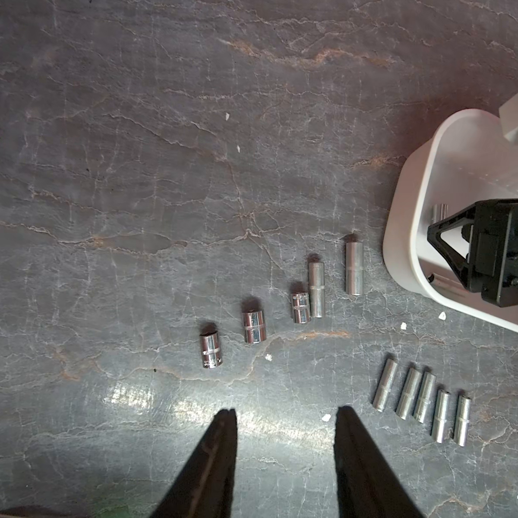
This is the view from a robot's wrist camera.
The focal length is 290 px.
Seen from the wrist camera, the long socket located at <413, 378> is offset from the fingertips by 13.0 cm right.
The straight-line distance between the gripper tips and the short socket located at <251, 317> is 15.8 cm.
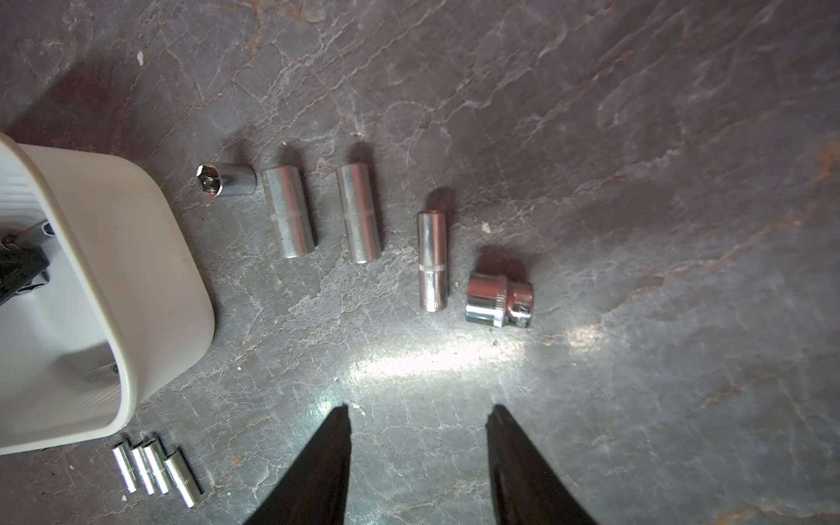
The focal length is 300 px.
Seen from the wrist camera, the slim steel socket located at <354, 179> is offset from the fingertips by 3.2 cm left.
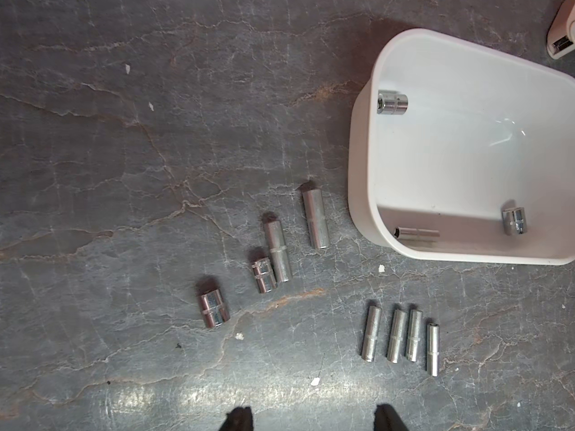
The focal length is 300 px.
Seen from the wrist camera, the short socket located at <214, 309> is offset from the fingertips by 7.3 cm left.
